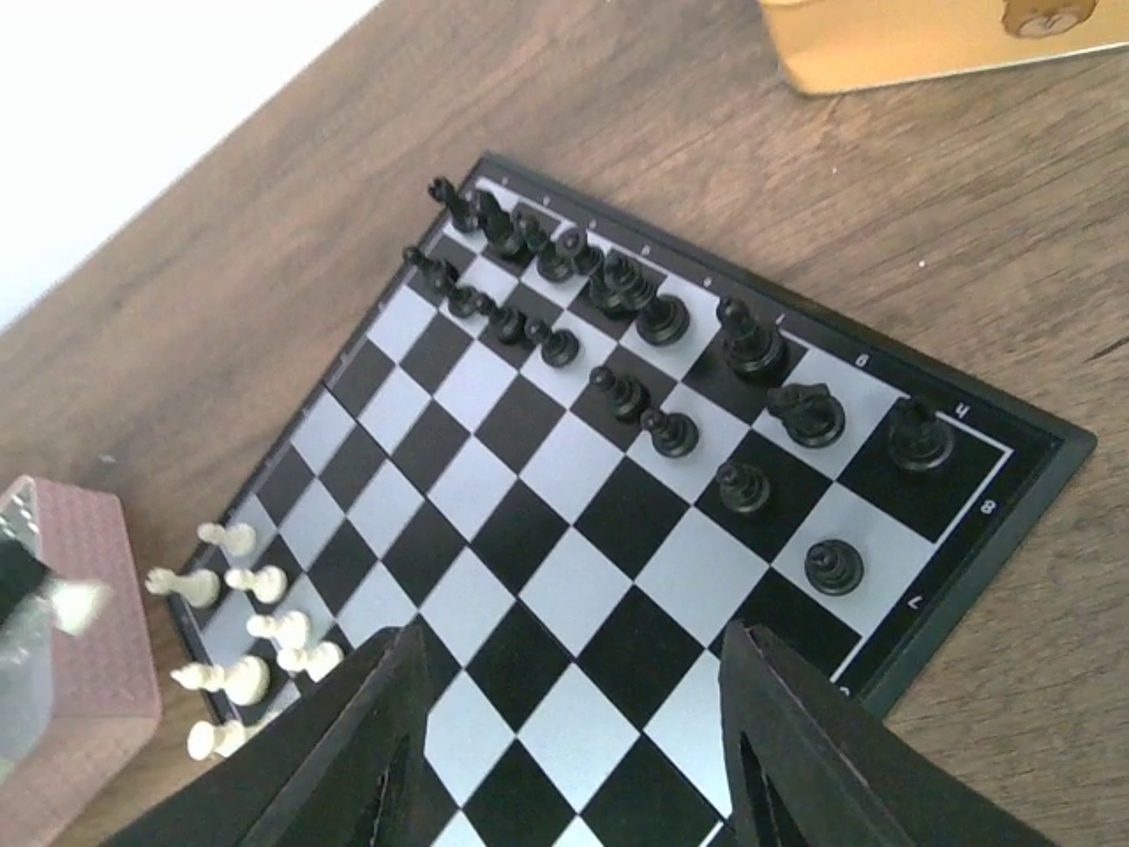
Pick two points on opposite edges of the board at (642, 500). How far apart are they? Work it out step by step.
Real size ≈ 21.5 cm
Edges: (425, 802), (793, 293)
Apparent size = sqrt((793 - 425)^2 + (802 - 293)^2) = 628 px
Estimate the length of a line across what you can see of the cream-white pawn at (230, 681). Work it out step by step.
Real size ≈ 3.4 cm
Edges: (179, 681), (269, 681)
Apparent size = 269 - 179 = 90 px
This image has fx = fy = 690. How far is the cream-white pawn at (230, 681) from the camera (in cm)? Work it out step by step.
Distance = focal length * real size / apparent size = 690 * 3.4 / 90 = 26.1 cm
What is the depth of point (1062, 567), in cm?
18.3
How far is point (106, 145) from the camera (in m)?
0.555
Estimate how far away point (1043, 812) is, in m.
0.169
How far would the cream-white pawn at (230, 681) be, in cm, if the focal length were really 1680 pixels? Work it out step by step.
Distance = focal length * real size / apparent size = 1680 * 3.4 / 90 = 63.5 cm
